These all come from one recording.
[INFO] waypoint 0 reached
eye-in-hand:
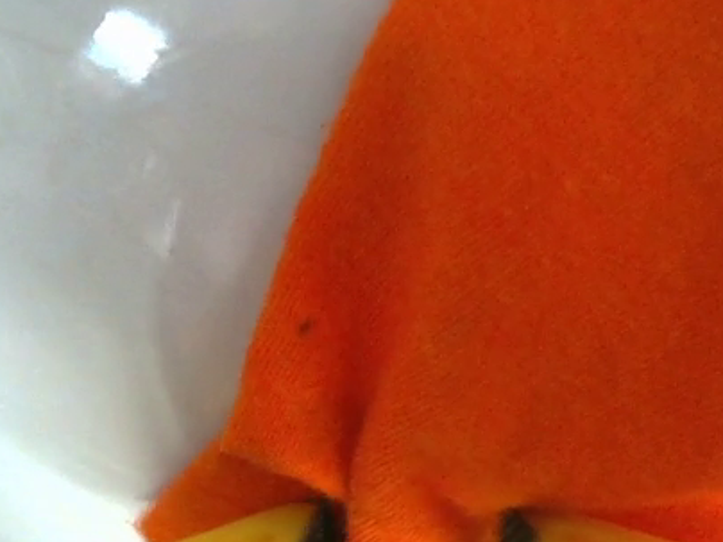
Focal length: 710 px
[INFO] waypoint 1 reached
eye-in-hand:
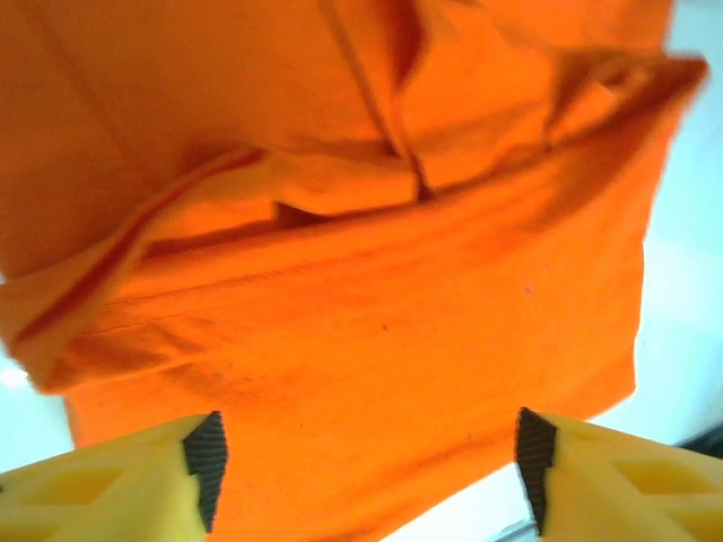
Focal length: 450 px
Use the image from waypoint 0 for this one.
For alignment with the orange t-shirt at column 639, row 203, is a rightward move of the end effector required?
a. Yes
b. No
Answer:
a
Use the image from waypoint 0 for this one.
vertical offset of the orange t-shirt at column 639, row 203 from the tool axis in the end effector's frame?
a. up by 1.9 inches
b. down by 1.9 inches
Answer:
a
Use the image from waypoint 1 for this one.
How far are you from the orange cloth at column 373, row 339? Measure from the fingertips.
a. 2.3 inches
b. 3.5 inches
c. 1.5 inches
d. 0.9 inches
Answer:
b
